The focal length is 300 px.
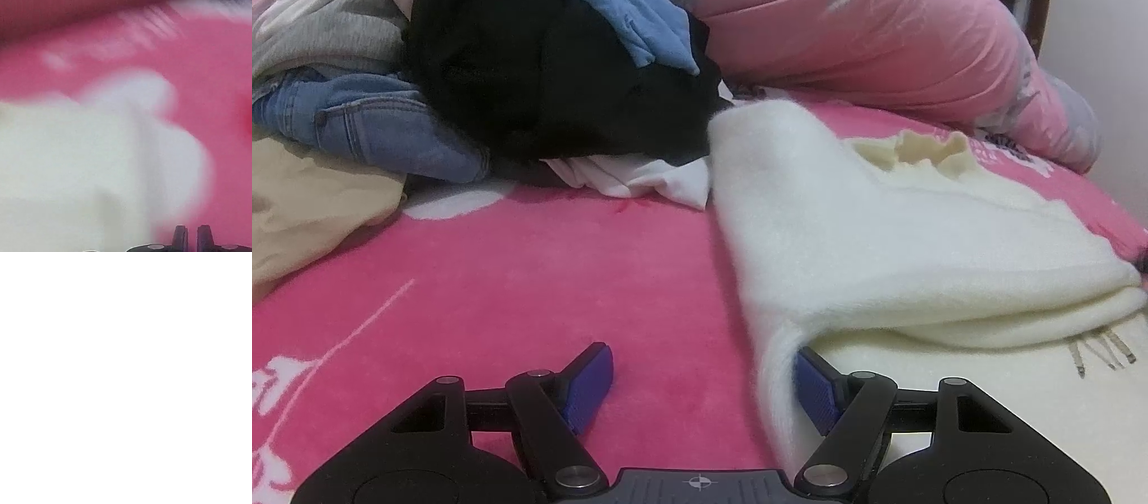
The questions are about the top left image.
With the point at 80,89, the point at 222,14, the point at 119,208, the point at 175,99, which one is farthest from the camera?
the point at 222,14

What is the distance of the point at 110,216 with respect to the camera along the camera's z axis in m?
0.16

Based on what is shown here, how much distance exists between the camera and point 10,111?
0.28 metres

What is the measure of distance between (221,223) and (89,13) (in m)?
0.38

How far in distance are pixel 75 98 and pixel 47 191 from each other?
137 millimetres

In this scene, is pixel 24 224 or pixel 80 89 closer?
pixel 24 224

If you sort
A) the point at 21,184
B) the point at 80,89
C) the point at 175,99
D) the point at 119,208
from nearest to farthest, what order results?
1. the point at 119,208
2. the point at 21,184
3. the point at 175,99
4. the point at 80,89

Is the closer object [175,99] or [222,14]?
[175,99]

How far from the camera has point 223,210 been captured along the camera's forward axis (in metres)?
0.17

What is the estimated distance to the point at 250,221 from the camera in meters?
0.16

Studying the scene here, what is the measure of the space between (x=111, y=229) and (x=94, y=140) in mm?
72

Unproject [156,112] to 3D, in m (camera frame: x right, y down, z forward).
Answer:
(0.026, -0.011, 0.255)

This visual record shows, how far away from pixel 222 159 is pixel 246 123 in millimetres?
42

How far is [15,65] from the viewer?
0.41 m

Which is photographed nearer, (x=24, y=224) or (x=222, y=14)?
(x=24, y=224)

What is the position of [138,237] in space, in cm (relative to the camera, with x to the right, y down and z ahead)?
(0.5, 5.6, 14.7)

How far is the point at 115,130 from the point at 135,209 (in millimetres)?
67

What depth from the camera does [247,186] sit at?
0.583 ft

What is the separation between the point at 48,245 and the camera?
0.15m

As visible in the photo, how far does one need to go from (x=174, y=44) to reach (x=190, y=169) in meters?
0.19

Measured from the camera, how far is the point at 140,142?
0.20 metres

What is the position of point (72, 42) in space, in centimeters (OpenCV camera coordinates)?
(-7.7, -11.5, 40.7)

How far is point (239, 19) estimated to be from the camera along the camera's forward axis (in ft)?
1.23
